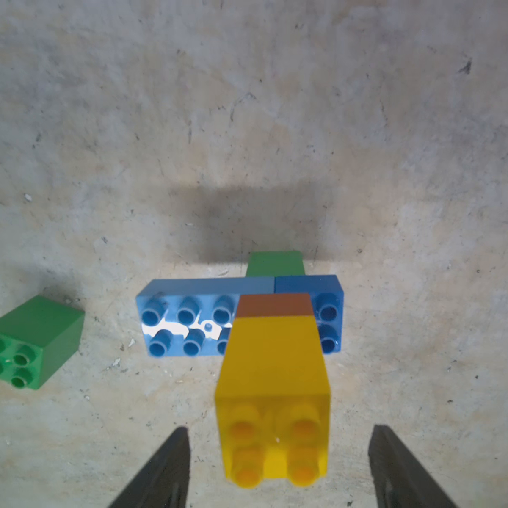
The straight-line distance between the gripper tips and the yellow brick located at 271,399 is 24 millimetres.
